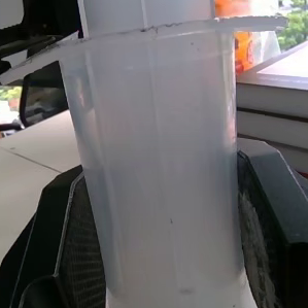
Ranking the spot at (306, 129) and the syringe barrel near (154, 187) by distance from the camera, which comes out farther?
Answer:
the spot at (306, 129)
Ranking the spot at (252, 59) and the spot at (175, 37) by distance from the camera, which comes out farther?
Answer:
the spot at (252, 59)
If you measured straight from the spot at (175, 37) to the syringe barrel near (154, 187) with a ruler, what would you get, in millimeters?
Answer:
29 mm
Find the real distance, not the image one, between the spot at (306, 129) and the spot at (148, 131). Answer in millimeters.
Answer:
335 mm
